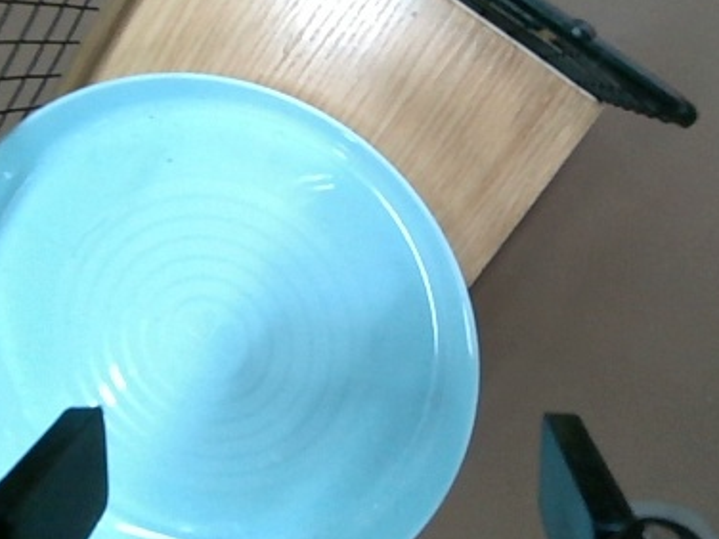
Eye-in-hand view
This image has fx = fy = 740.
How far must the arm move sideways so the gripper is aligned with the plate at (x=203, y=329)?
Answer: 0.049 meters left.
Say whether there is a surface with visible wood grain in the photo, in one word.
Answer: Yes
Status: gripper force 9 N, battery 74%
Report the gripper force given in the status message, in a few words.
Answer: 9 N
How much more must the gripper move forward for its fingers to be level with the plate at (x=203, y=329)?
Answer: 0.092 meters.
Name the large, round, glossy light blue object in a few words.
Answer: a plate
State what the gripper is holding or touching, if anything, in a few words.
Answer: nothing, as far as can be seen
